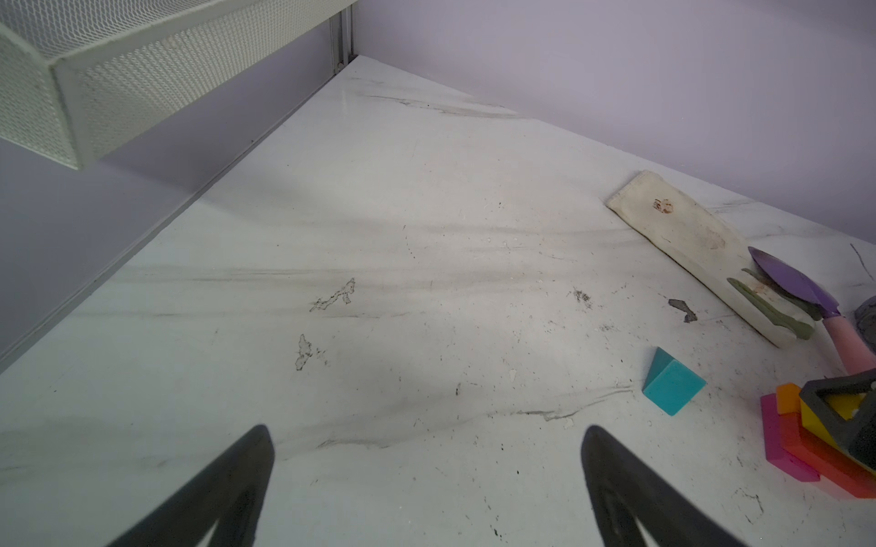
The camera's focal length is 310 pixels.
Question: If the camera pans right, does the orange block at (x=789, y=390) leave the frame earlier or later than whatever is at the centre right now?
A. earlier B. later
Answer: B

Question: Compared with panning left, does panning the camera right carry less or more chance of the orange block at (x=789, y=390) blocking the middle of the view?
A. more B. less
Answer: A

